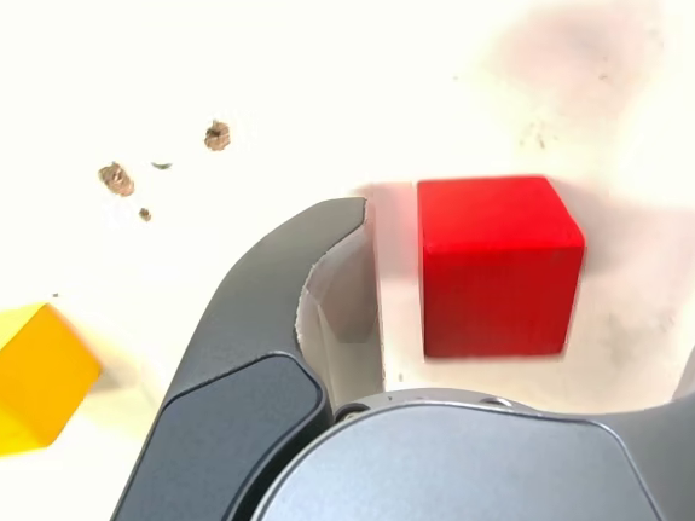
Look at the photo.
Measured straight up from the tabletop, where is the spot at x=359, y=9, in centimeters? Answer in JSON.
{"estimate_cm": 0.0}
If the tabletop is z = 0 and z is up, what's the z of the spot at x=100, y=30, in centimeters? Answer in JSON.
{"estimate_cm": 0.0}
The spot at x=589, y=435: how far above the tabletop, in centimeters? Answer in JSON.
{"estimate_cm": 10.4}
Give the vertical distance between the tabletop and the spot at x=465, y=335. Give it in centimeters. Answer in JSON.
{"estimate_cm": 4.5}
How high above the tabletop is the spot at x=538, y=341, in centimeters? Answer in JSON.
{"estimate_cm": 4.4}
